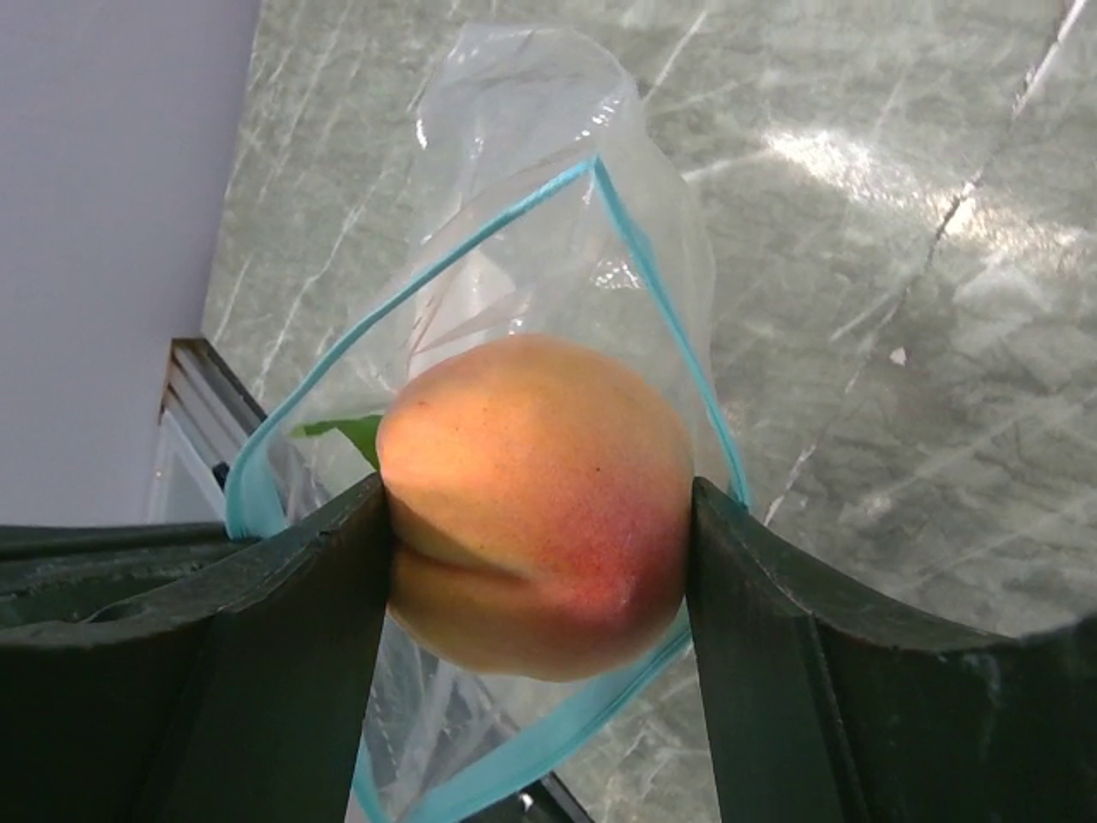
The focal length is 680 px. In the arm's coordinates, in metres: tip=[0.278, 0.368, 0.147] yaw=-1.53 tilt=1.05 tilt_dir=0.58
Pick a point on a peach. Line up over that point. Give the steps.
Peach: pixel (539, 463)
Where the gripper would land: (537, 491)
Error right in the picture ≈ 0.020 m
Error up in the picture ≈ 0.010 m
Picture right, in the arm's axes = (cos(yaw), sin(yaw)) = (cos(-1.53), sin(-1.53)) = (0.041, -0.999)
Picture up, in the arm's axes = (-sin(yaw), cos(yaw)) = (0.999, 0.041)
Move = error right × picture right + error up × picture up = 0.020 × (0.041, -0.999) + 0.010 × (0.999, 0.041) = (0.011, -0.020) m
Goal = tip + move = (0.278, 0.368) + (0.011, -0.020) = (0.289, 0.348) m
Length of the move = √(0.011² + (-0.020)²) = 0.023 m
Lined up already (within 0.02 m)? 0.023 ≥ 0.02, so no
